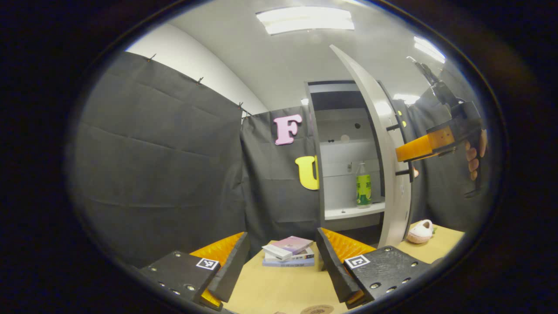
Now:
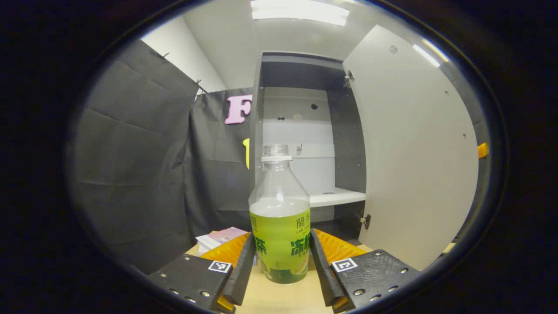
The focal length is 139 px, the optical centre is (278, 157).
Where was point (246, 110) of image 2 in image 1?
[294, 131]
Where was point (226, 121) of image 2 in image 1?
[277, 142]
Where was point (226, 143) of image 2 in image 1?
[279, 163]
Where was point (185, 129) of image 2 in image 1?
[239, 152]
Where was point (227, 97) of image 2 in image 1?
[273, 119]
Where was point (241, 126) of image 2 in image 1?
[291, 146]
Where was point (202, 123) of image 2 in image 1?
[254, 145]
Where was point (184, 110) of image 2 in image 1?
[234, 134]
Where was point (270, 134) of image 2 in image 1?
[325, 156]
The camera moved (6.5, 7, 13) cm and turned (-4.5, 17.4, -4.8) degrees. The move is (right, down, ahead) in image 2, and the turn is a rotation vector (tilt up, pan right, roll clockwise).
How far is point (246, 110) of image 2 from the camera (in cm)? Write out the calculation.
Same point in image 1: (294, 131)
Lens distortion: too large to triangulate
Estimated depth ≈ 116.4 cm
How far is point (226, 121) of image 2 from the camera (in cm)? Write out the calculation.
Same point in image 1: (277, 142)
Lens distortion: too large to triangulate
Estimated depth ≈ 112.2 cm
